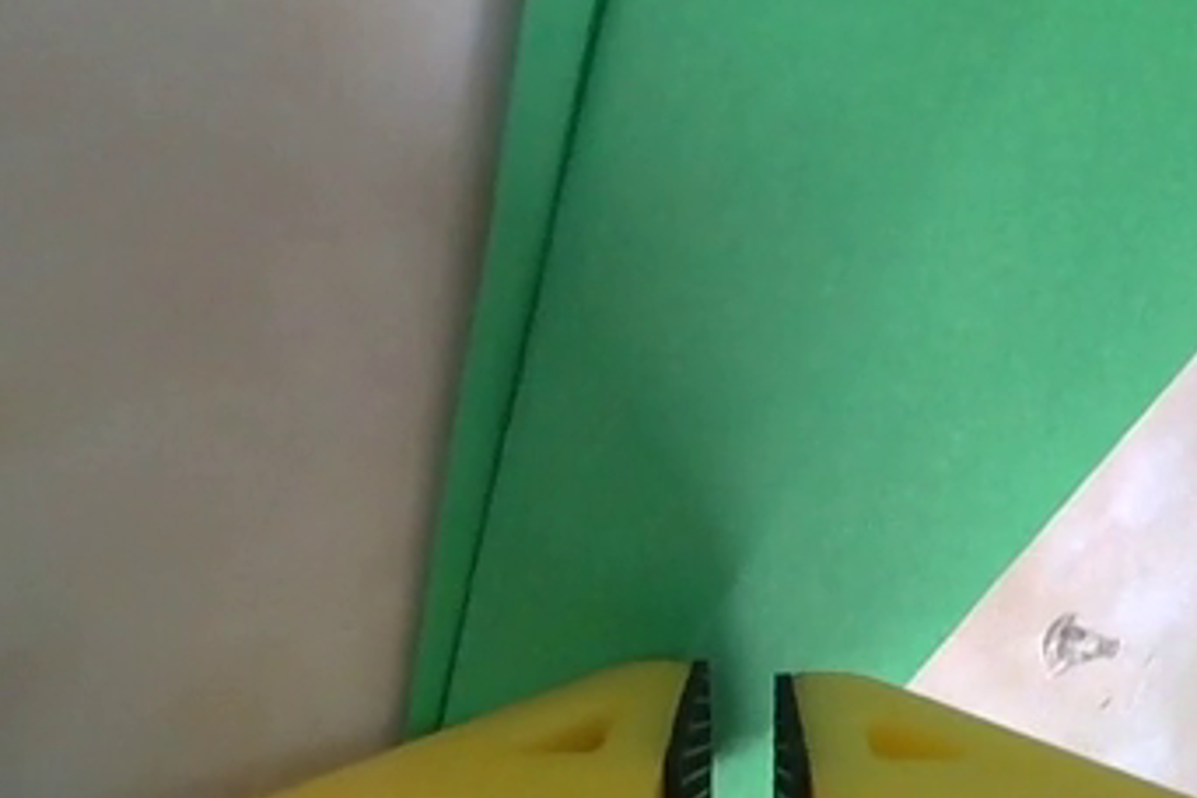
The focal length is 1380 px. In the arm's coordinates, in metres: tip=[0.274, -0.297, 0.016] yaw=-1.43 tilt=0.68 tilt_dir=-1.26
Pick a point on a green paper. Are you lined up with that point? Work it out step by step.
Green paper: pixel (925, 187)
Where the gripper would land if it went straight down: (716, 716)
Offset right in the image ≈ 0.017 m
Offset up in the image ≈ 0.035 m
Image right, in the arm's axes = (cos(yaw), sin(yaw)) = (cos(-1.43), sin(-1.43)) = (0.140, -0.990)
Image up, in the arm's axes = (-sin(yaw), cos(yaw)) = (0.990, 0.140)
Move = offset right × image right + offset up × image up = 0.017 × (0.140, -0.990) + 0.035 × (0.990, 0.140) = (0.037, -0.012) m
Goal = tip + move = (0.274, -0.297) + (0.037, -0.012) = (0.311, -0.309) m
Distance to move = √(0.037² + (-0.012)²) = 0.039 m
Lined up (within 0.02 m)? 0.039 ≥ 0.02, so no
